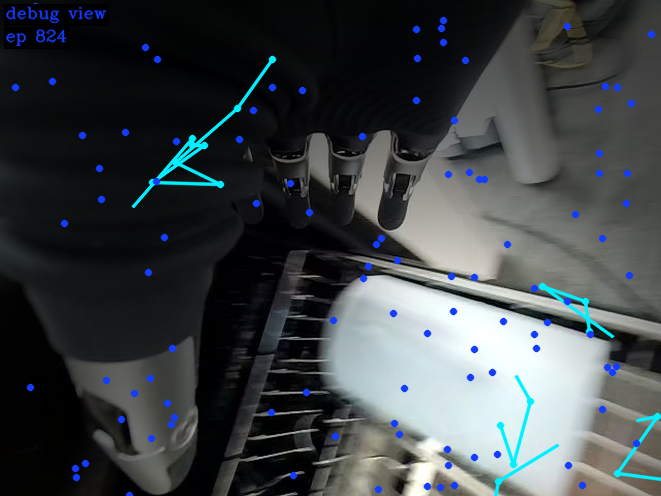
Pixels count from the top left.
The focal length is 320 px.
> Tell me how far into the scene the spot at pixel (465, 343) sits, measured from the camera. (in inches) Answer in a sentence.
From the viewpoint of this photo, the spot at pixel (465, 343) is 6.9 inches away.
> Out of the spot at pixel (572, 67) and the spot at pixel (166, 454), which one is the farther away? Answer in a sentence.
Of the spot at pixel (572, 67) and the spot at pixel (166, 454), the one with the larger depth is the spot at pixel (572, 67).
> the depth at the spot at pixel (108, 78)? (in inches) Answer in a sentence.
The spot at pixel (108, 78) has a depth from the camera of 1.5 inches.
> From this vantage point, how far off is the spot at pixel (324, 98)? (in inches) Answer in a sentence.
The estimated depth of the spot at pixel (324, 98) from the camera is 2.7 inches.
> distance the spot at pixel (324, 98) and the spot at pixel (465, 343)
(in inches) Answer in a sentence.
The segment joining the spot at pixel (324, 98) and the spot at pixel (465, 343) has a length of 6.1 inches.
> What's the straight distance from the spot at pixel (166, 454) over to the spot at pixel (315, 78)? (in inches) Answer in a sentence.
The distance separating the spot at pixel (166, 454) and the spot at pixel (315, 78) is roughly 3.4 inches.
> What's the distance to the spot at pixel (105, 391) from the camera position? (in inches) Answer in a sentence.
Looking through the camera, the spot at pixel (105, 391) is about 2.4 inches away.
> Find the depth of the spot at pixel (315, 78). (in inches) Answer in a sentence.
The distance between the lens and the spot at pixel (315, 78) is 2.4 inches.
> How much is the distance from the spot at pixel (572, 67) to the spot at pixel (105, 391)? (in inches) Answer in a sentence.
Between the spot at pixel (572, 67) and the spot at pixel (105, 391), the distance is 31.6 inches.
